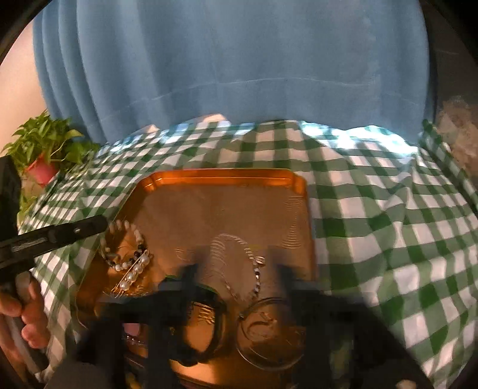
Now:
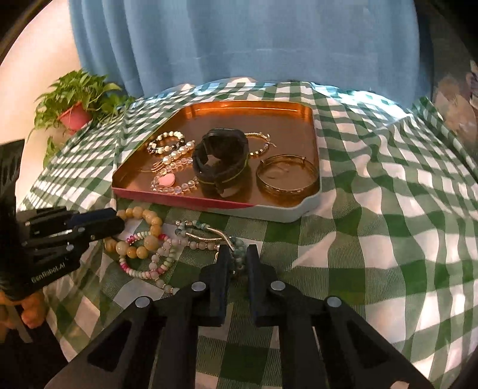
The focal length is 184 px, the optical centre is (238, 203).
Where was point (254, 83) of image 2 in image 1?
[229, 122]
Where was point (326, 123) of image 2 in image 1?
[325, 201]
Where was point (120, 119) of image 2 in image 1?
[84, 174]
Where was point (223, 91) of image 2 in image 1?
[192, 138]
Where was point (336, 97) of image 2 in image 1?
[330, 138]
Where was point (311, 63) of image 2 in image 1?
[298, 96]
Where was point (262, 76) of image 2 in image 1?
[238, 114]
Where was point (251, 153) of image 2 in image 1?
[227, 288]
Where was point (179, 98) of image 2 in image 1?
[144, 148]
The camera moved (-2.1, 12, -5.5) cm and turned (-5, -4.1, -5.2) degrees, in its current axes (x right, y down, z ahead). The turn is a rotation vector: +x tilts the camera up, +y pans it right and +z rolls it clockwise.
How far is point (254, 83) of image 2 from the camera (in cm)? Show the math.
Same point in image 1: (229, 122)
Lens distortion: too large to triangulate
Estimated depth ≈ 43.3 cm
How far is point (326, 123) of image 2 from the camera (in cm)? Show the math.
Same point in image 1: (325, 201)
Lens distortion: too large to triangulate
Estimated depth ≈ 25.3 cm
